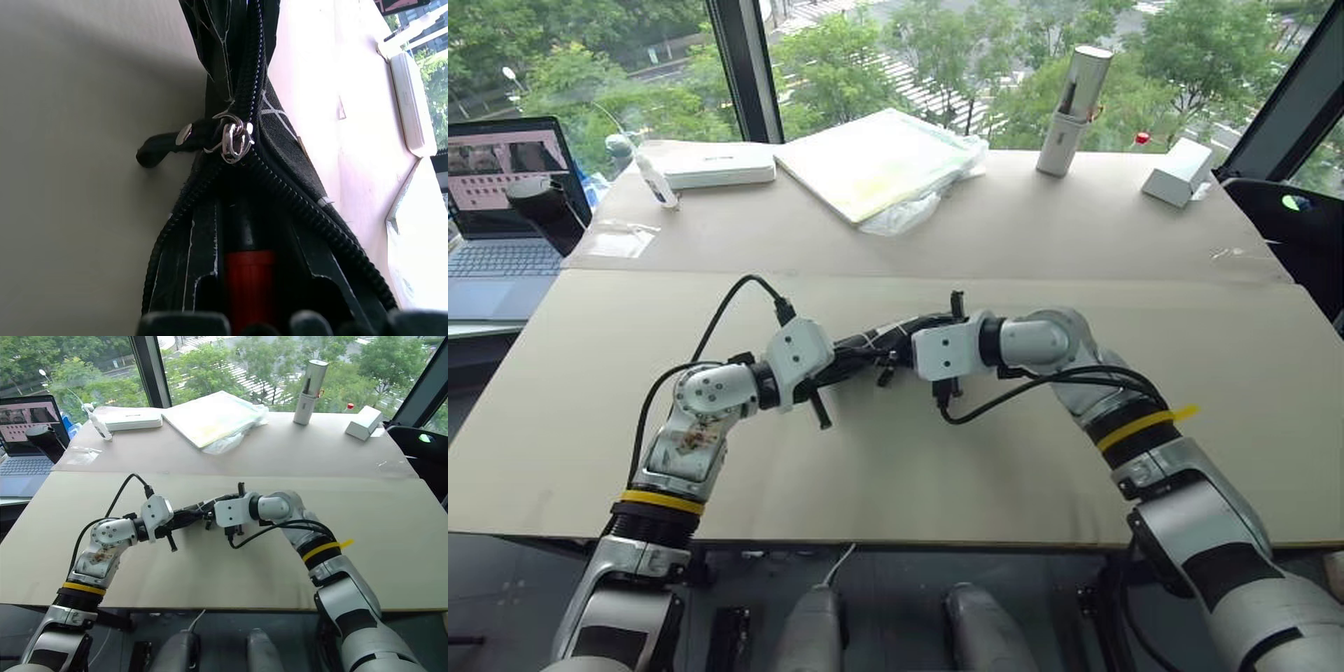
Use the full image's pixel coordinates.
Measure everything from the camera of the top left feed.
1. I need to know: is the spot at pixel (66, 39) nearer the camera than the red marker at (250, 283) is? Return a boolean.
false
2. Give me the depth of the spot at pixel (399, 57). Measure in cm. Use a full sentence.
Seen from the camera, the spot at pixel (399, 57) lies at a depth of 49.0 centimeters.
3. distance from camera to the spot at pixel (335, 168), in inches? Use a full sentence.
The spot at pixel (335, 168) appears at a camera distance of 10.9 inches.
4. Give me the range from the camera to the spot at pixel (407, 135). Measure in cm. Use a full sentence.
In this image, the depth of the spot at pixel (407, 135) is roughly 45.9 centimeters.
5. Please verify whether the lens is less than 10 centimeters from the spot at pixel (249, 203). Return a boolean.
true
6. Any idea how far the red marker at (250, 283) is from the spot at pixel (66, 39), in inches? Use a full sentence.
The red marker at (250, 283) and the spot at pixel (66, 39) sit about 5.0 inches from each other.
